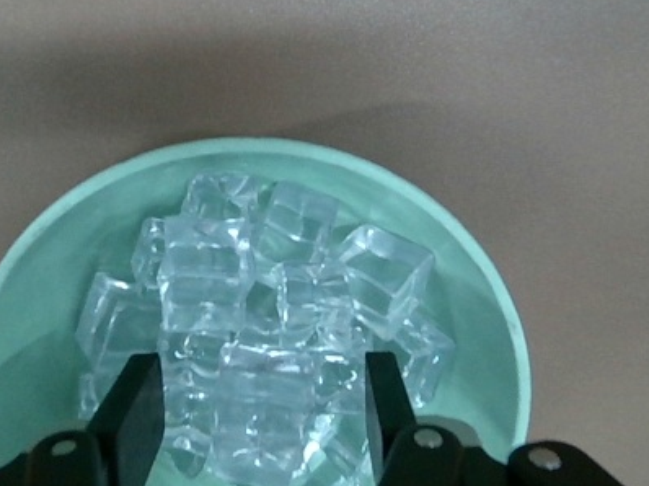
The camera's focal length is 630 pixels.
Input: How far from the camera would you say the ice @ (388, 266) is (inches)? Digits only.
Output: 6.8
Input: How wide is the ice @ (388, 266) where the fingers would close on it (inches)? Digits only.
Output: 1.0
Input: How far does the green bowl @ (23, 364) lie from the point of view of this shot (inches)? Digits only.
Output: 6.4
